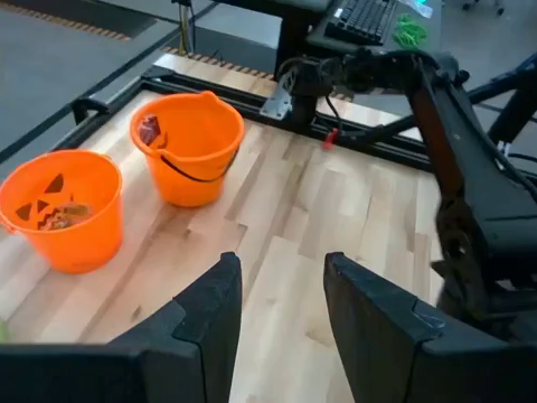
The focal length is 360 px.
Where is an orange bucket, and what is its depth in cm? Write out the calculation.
Position in the image: (67, 177)
Endpoints: (59, 151), (59, 269)
Apparent span = 269 - 151 = 118 px
Physical span: about 16.1 cm
Depth = focal length * physical span / apparent span = 360 * 16.1 / 118 = 49.1 cm
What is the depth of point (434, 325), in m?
0.064
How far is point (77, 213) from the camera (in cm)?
56.2
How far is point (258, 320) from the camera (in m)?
0.487
